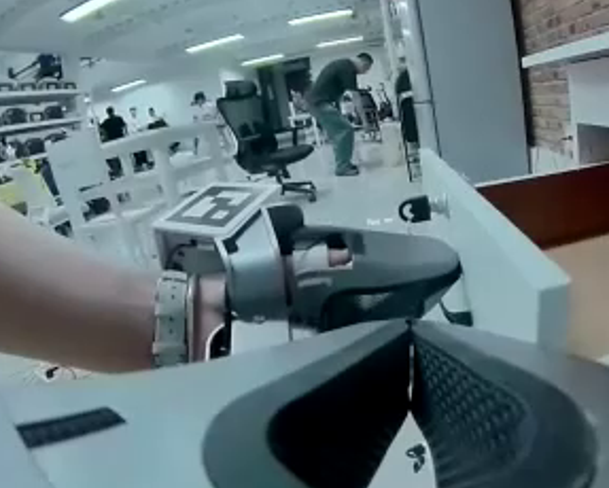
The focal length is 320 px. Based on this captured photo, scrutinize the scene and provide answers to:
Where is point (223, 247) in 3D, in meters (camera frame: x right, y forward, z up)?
(-0.043, 0.183, -0.002)

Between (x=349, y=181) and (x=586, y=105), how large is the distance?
114.51 inches

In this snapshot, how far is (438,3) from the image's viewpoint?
3.803ft

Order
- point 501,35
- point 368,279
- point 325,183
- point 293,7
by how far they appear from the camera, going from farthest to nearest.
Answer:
point 293,7 → point 325,183 → point 501,35 → point 368,279

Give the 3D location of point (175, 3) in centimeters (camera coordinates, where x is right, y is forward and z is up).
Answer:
(-219.6, 405.9, 336.2)

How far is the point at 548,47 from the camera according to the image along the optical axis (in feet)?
3.092

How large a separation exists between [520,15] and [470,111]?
0.615 metres

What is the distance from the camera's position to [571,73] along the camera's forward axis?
25.2cm

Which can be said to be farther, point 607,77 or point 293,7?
point 293,7

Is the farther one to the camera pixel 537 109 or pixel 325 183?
pixel 325 183

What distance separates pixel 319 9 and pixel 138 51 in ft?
9.775

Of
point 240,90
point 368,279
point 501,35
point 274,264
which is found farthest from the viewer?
point 240,90

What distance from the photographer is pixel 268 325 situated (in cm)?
17.1

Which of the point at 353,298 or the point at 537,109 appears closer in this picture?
the point at 353,298

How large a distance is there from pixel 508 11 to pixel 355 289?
1727mm

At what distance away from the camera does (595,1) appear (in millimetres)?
552

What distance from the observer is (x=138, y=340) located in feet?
0.610

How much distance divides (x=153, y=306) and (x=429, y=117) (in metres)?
1.552

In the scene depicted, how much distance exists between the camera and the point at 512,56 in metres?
1.169

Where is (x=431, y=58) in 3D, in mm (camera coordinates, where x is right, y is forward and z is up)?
(578, 1284, 896)

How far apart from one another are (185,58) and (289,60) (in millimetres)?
1611

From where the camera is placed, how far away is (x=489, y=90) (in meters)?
1.275

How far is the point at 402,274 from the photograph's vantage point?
7.72 inches
